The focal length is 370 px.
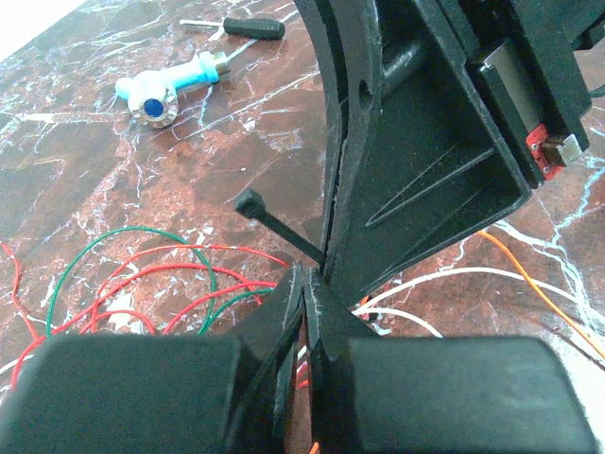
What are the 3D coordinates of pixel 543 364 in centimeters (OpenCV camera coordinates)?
(2.2, 1.2, 3.3)

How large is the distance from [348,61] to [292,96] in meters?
0.218

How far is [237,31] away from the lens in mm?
395

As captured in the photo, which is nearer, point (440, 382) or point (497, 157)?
point (440, 382)

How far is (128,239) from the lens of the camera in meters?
0.248

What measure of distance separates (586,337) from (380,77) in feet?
0.517

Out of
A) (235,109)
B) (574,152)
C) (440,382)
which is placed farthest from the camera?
(235,109)

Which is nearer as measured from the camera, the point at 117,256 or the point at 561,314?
the point at 561,314

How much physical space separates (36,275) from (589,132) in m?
0.378

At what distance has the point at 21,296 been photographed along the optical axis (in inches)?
9.14

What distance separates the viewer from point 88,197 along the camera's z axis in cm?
28.0

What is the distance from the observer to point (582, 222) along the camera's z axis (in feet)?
0.671

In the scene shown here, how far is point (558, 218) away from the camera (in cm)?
20.8

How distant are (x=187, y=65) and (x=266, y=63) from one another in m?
0.074

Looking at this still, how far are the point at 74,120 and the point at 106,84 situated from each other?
0.059 meters

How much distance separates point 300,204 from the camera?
0.244m

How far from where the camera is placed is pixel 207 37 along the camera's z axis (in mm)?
413

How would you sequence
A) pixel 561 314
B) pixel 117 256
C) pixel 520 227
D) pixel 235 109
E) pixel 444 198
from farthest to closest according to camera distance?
1. pixel 235 109
2. pixel 117 256
3. pixel 520 227
4. pixel 561 314
5. pixel 444 198

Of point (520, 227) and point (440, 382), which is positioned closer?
point (440, 382)

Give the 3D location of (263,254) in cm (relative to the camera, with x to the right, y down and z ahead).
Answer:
(-2.4, 1.6, 22.4)

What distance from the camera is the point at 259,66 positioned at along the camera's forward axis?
1.172 ft

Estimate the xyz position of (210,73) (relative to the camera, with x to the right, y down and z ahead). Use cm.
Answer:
(-8.5, -14.1, 33.5)

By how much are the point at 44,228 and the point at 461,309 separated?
0.928ft
